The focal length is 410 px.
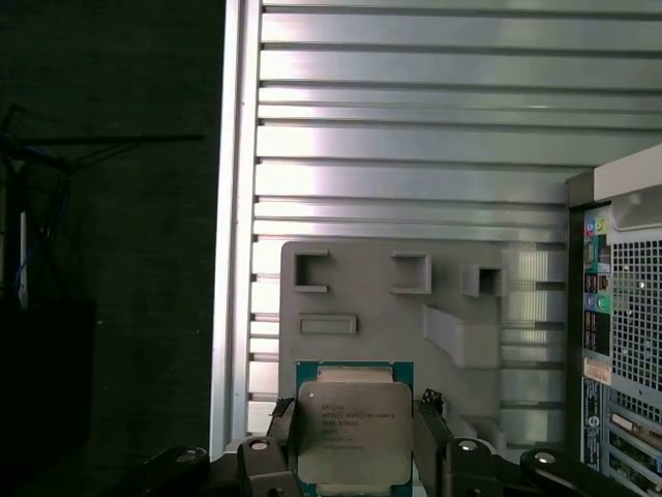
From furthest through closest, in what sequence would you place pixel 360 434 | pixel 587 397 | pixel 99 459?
1. pixel 99 459
2. pixel 587 397
3. pixel 360 434

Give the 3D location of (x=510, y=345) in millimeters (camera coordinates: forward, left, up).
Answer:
(408, -181, -91)

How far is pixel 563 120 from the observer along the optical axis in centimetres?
41.2

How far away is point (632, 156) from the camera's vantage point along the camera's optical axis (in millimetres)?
308

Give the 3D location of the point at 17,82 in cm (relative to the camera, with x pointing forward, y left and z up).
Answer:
(130.0, 100.3, 55.1)

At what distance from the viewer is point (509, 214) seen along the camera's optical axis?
41.2 cm

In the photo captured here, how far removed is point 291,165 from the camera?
0.42m

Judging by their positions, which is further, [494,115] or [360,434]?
[494,115]

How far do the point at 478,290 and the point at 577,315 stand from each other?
0.366ft

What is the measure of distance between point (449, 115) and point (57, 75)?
1396 mm

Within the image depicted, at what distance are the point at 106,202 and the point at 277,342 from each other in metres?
1.11

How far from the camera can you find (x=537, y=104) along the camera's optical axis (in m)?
0.41

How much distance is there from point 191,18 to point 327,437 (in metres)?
1.45

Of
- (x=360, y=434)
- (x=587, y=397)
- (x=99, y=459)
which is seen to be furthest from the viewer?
(x=99, y=459)

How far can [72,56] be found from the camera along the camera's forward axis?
1.29m

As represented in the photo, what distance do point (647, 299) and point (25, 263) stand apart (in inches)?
49.48

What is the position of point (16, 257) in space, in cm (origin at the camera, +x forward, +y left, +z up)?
(105.3, 81.5, -0.8)

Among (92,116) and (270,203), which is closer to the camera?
(270,203)

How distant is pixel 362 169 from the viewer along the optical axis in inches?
16.37

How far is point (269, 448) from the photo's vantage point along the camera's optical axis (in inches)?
4.25

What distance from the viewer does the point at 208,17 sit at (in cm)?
127.3

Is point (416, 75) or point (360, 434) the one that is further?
point (416, 75)

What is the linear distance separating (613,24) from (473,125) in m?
0.18
